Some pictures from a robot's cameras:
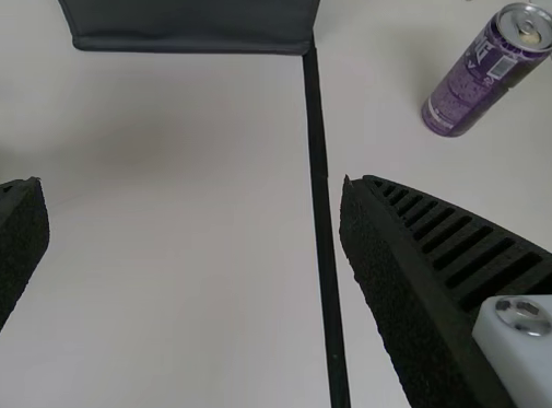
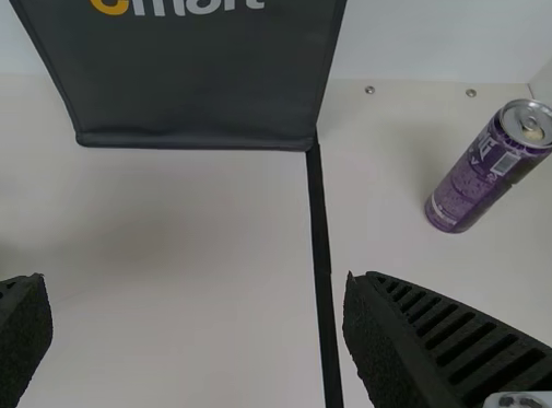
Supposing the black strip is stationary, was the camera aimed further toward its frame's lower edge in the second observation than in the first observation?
no
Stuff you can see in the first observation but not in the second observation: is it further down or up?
down
